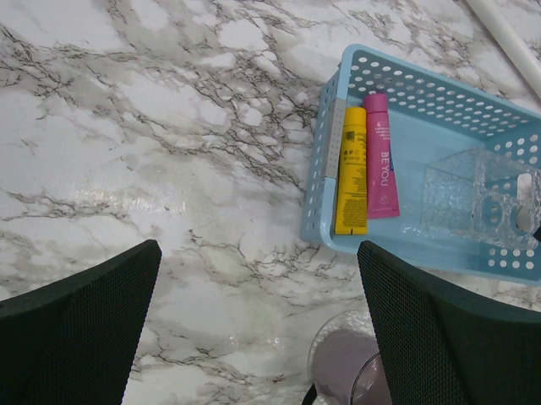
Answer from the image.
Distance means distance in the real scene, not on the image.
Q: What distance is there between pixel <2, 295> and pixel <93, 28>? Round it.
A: ~27cm
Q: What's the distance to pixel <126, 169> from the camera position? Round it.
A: ~33cm
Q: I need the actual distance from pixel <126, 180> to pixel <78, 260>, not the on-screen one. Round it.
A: ~9cm
